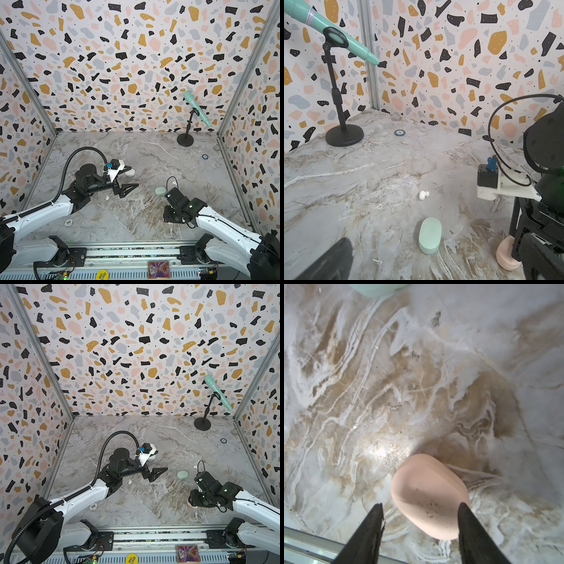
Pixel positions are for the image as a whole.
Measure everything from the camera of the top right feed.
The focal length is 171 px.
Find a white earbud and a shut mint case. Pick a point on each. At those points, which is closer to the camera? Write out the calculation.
White earbud: at (424, 194), depth ~ 40.5 cm
Shut mint case: at (430, 235), depth ~ 31.5 cm
Comparison: 31.5 < 40.5
Closer: shut mint case
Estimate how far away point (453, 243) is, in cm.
33.3
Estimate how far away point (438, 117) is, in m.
0.764
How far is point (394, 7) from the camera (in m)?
0.609
